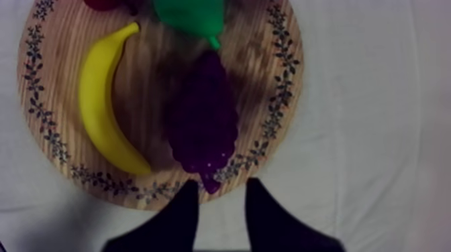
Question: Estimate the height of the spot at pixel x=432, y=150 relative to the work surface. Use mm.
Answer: 16

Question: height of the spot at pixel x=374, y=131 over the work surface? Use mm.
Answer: 0

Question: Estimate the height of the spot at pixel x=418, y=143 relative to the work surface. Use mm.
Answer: 0

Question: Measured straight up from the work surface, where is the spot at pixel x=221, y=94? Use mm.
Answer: 37

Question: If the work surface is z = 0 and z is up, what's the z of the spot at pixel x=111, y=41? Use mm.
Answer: 20

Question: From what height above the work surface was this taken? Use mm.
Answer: 258

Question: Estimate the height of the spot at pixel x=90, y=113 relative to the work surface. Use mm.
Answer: 35

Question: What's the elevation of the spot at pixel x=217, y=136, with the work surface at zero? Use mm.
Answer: 47

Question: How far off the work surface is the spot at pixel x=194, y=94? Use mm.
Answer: 38

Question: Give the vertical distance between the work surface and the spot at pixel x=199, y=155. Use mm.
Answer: 46

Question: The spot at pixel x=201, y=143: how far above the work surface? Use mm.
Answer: 47

